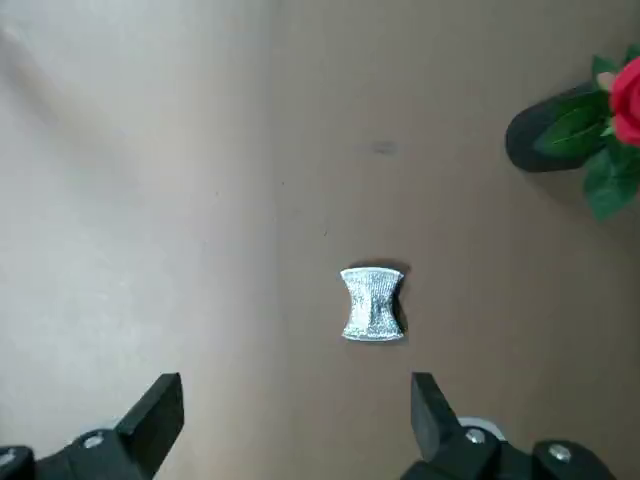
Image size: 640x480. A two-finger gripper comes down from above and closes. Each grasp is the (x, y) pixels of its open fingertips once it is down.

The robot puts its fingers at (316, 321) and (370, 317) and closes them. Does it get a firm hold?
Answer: No

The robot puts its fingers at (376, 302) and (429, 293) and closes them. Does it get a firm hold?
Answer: No

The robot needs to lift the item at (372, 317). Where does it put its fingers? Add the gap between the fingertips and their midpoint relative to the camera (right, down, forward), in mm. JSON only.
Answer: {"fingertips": [[347, 306], [399, 298]], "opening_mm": 82, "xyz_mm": [82, 95, 607]}

